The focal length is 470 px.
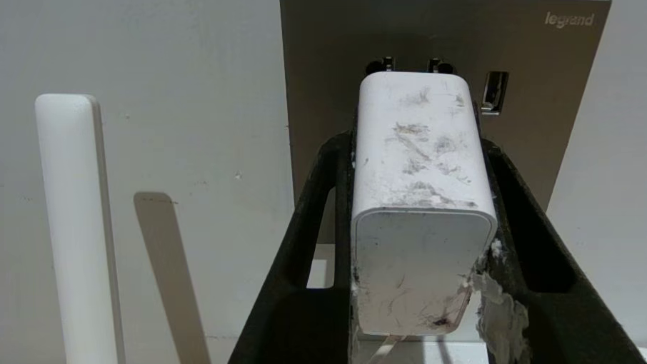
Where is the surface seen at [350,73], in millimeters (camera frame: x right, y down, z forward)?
(8, -29, 123)

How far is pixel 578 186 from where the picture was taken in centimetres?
14.9

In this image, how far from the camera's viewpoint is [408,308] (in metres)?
0.106

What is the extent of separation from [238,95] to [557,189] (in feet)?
0.354

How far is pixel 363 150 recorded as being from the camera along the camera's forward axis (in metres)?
0.096

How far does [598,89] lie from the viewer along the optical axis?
0.128m

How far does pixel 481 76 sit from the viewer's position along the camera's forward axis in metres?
0.121

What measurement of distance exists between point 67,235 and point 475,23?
0.368 ft

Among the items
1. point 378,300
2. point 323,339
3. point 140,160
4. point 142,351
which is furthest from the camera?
point 142,351

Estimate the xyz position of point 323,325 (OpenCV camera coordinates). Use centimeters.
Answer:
(0.0, 2.2, 7.2)

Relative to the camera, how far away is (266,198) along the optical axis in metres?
0.162

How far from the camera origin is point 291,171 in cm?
15.5

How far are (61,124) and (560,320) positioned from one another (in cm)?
11.0

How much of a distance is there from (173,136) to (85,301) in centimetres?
5.4

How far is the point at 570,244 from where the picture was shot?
6.44 inches

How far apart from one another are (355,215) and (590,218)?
0.367 ft

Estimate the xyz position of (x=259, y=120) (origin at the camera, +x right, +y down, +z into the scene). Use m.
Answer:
(-0.019, -0.019, 0.145)

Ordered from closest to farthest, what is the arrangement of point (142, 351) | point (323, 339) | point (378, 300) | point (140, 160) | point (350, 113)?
point (323, 339)
point (378, 300)
point (350, 113)
point (140, 160)
point (142, 351)

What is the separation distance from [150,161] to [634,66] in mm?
151

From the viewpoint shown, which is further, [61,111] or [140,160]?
[140,160]

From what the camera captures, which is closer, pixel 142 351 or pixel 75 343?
pixel 75 343

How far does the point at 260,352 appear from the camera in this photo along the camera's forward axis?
0.068 meters

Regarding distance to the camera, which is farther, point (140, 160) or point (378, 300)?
point (140, 160)
